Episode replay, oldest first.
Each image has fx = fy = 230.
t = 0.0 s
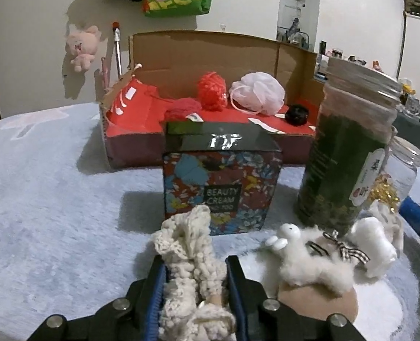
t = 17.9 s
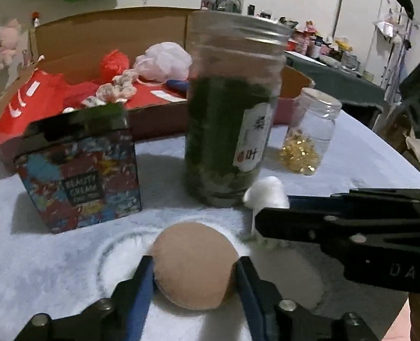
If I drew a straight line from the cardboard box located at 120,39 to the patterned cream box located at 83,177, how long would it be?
I'd say 35.2 cm.

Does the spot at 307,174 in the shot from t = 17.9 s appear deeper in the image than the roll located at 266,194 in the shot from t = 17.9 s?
Yes

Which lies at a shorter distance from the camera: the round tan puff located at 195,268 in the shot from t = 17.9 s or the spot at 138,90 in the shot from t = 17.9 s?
Going with the round tan puff located at 195,268 in the shot from t = 17.9 s.

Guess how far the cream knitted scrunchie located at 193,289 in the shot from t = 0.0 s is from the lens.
I'd estimate 8.8 cm.

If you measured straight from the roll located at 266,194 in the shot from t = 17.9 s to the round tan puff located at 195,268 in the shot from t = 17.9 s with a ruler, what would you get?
7.0 cm

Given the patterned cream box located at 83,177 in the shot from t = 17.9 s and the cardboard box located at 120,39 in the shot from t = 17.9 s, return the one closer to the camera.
the patterned cream box

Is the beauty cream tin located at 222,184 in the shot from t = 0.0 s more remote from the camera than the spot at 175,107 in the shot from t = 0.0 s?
No

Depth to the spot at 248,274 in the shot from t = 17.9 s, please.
Roughly 9.4 cm from the viewpoint.

